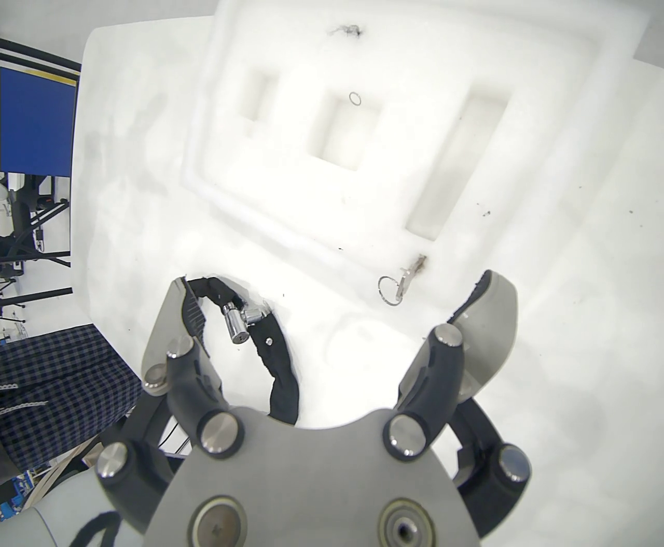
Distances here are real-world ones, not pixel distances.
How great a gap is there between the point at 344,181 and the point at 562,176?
0.139m

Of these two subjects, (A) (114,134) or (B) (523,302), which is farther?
(A) (114,134)

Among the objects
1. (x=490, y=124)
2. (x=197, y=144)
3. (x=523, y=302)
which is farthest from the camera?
(x=197, y=144)

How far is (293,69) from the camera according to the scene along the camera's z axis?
194 millimetres

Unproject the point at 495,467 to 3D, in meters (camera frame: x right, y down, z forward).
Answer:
(0.047, 0.057, 0.063)

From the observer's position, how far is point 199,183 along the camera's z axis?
0.262 metres

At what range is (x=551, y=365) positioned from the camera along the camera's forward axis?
169 millimetres

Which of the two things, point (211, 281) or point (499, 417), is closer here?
point (499, 417)

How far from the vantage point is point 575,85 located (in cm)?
11.7

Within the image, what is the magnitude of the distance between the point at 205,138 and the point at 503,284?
0.286 metres

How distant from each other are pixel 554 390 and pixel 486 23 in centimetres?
24.8

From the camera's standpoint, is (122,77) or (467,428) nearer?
(467,428)

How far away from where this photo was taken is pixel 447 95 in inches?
5.85

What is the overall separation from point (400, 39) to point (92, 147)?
0.576m

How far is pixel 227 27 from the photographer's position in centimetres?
21.3

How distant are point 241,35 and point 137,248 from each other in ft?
1.160

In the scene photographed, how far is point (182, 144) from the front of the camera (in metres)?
0.312

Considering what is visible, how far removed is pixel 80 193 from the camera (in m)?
0.491

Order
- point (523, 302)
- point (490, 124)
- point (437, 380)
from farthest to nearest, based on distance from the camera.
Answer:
point (523, 302), point (490, 124), point (437, 380)

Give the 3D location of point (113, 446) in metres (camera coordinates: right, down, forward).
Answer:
(-0.060, 0.052, 0.065)

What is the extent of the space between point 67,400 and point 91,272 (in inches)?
16.75

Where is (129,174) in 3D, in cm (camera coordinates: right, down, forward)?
(-31.6, -14.2, 38.5)

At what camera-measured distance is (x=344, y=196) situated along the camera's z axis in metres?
0.192
